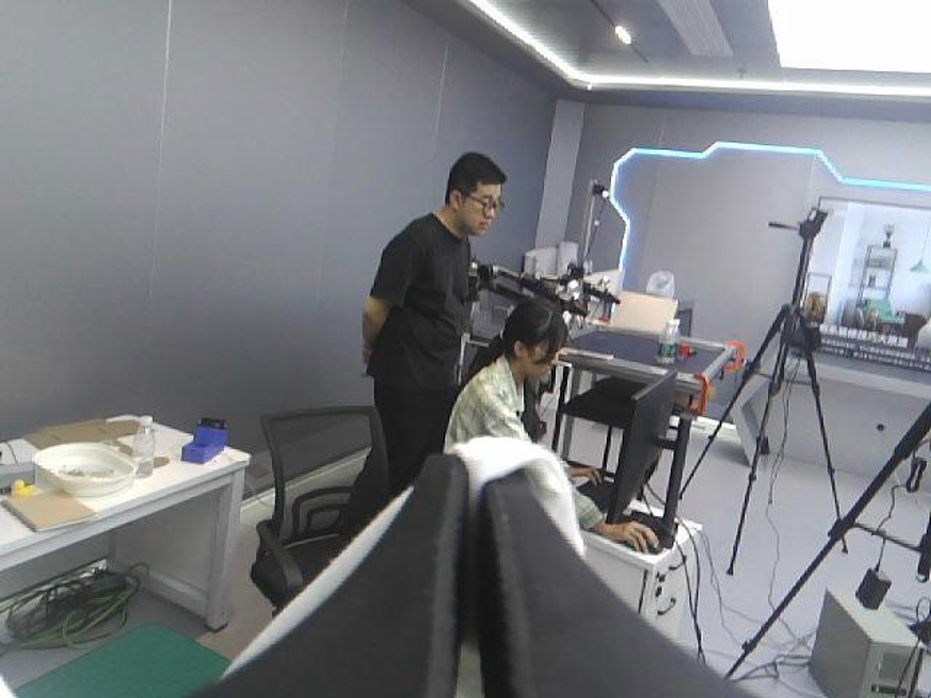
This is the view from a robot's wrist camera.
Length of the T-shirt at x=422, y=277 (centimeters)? approx. 53.0cm
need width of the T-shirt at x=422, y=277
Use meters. approx. 0.281m
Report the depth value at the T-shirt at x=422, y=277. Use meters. approx. 2.211m
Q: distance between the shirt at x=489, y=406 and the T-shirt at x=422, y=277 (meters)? approx. 0.484m
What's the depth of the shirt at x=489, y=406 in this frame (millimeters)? approx. 1966mm
